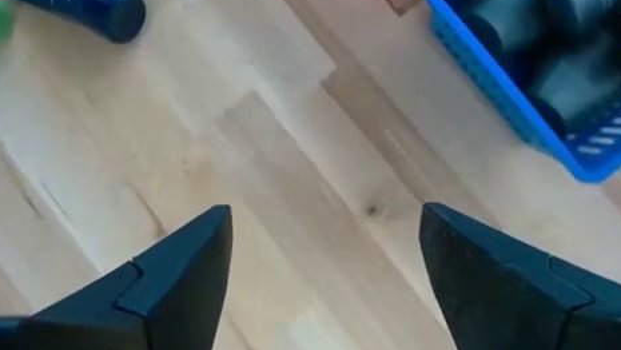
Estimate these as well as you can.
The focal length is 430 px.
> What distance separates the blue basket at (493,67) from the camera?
about 183 mm
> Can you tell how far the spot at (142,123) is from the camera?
about 241 mm
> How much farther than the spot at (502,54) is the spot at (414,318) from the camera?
about 47 mm
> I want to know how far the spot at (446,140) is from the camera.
about 241 mm
